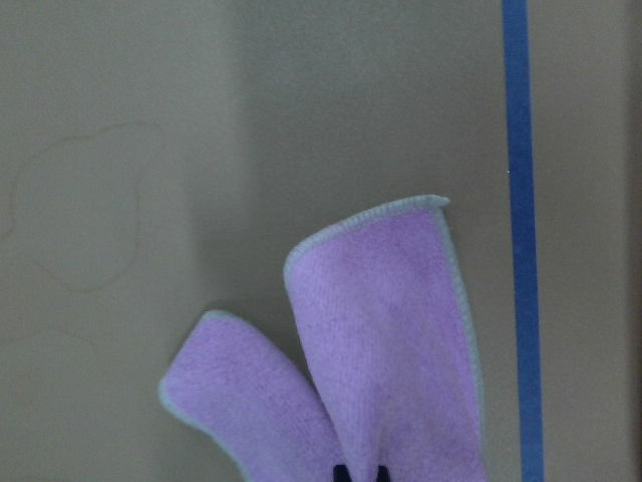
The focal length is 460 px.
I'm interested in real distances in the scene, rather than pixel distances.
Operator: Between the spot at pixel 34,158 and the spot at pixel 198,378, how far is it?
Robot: Roughly 5 inches
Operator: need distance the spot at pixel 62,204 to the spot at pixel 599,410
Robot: Roughly 10 inches
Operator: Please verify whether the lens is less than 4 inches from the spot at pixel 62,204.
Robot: No
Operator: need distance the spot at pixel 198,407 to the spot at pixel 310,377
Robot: Roughly 2 inches
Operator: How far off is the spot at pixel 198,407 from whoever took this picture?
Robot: Roughly 8 inches
